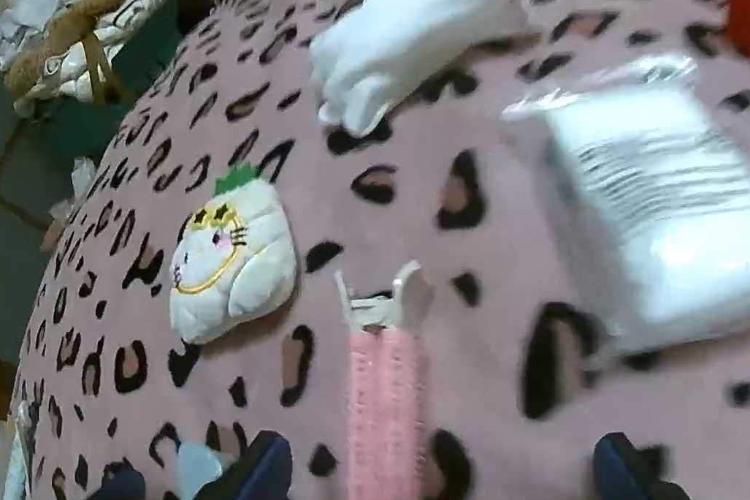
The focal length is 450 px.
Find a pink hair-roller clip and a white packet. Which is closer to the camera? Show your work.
Pink hair-roller clip: at (383, 449), depth ~ 13.7 cm
White packet: at (676, 214), depth ~ 11.2 cm
Compare the depths: 11.2 < 13.7
Answer: white packet
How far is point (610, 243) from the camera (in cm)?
12.3
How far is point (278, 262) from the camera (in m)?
0.173
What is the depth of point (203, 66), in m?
0.314
